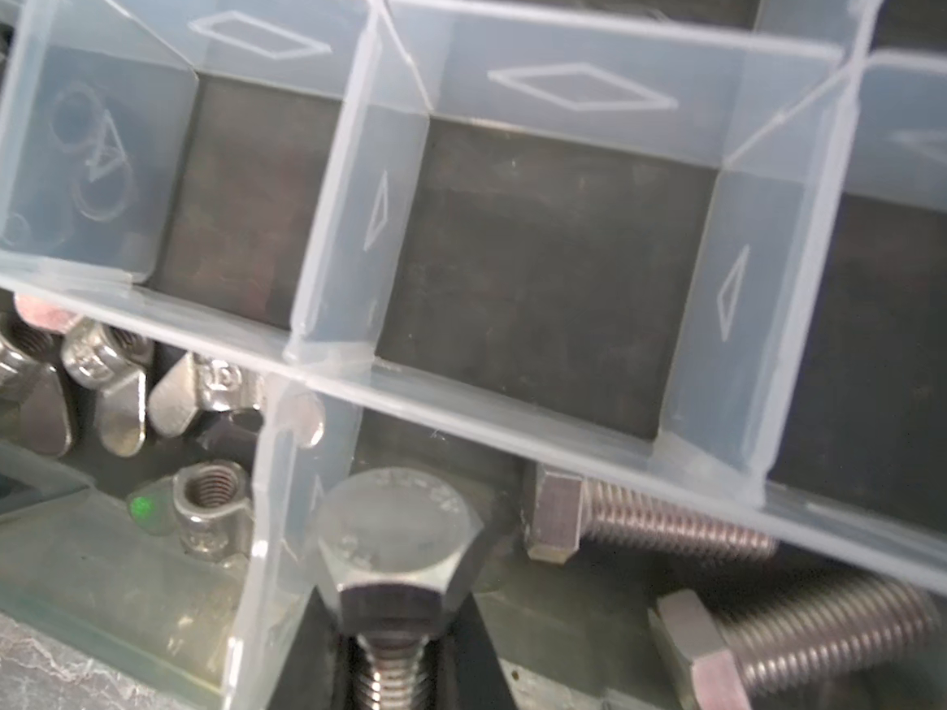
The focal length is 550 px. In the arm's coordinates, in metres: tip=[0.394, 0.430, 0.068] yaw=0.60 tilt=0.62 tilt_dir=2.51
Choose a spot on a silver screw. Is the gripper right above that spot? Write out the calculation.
Silver screw: pixel (579, 508)
Going straight down, the gripper lands at: (389, 619)
Gap right in the image: about 0.034 m
Gap up in the image: about 0.013 m
Image right, in the arm's axes = (cos(yaw), sin(yaw)) = (cos(0.60), sin(0.60)) = (0.825, 0.565)
Image up, in the arm's axes = (-sin(yaw), cos(yaw)) = (-0.565, 0.825)
Move = gap right * image right + gap up * image up = 0.034 * (0.825, 0.565) + 0.013 * (-0.565, 0.825) = (0.021, 0.030) m
New position = tip + move = (0.394, 0.430) + (0.021, 0.030) = (0.415, 0.460) m
Distance to move = sqrt(0.021^2 + 0.030^2) = 0.037 m
Lined up (within 0.02 m)? 0.037 >= 0.02, so no
